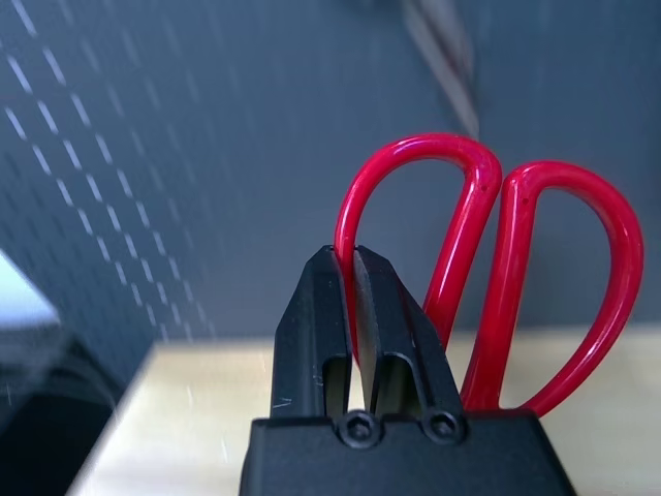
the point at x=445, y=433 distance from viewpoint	0.063 meters
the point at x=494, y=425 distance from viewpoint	0.063 meters
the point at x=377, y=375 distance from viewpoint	0.083 meters
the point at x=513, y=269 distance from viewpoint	0.111 meters
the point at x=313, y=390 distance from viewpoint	0.074 meters
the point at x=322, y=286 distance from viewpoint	0.102 meters
